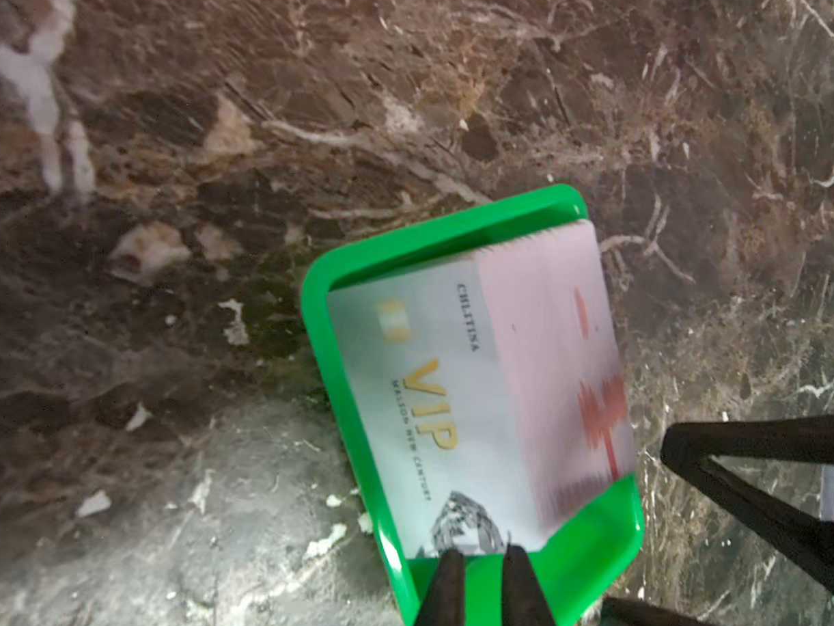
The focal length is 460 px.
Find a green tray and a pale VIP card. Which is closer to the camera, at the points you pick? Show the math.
Green tray: pixel (590, 552), depth ≈ 17.0 cm
Pale VIP card: pixel (481, 355), depth ≈ 12.7 cm
Compare the depths: 12.7 < 17.0
Answer: pale VIP card
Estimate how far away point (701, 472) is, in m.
0.16
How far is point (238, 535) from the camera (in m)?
0.13
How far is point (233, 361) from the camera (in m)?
0.13
